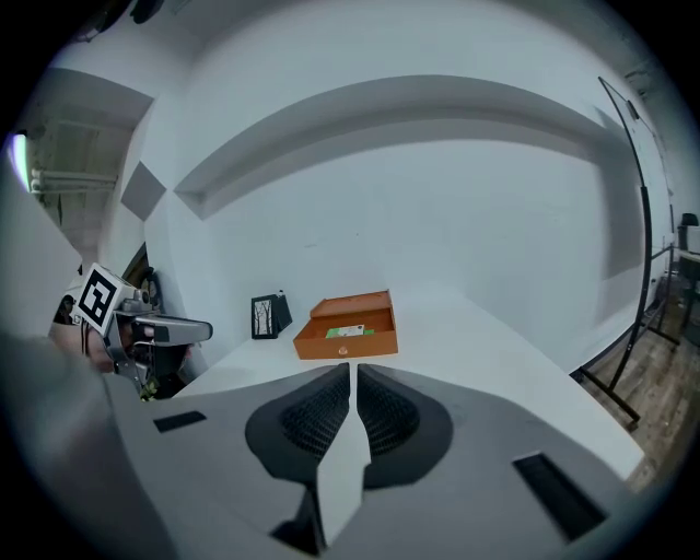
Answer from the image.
**Distance from the surface at 242,351 to the surface at 284,280? Reply in plain English.**
I'd say 12.6 inches.

**Depth estimate for the surface at 303,195, please. Reply in plain English.**
I'd estimate 23.2 inches.

**What depth would a depth sensor at the camera report for the surface at 446,185? Reply in plain English.**
19.7 inches or so.

**Depth reading at the surface at 398,178? Reply in plain English.**
About 20.7 inches from the camera.

**How far off is the surface at 398,178 from the surface at 452,202? Reply in plain English.**
About 8.3 inches, straight-line.

**What's the distance to the surface at 357,334 from the camera position? Reply in plain English.**
Around 16.8 inches.

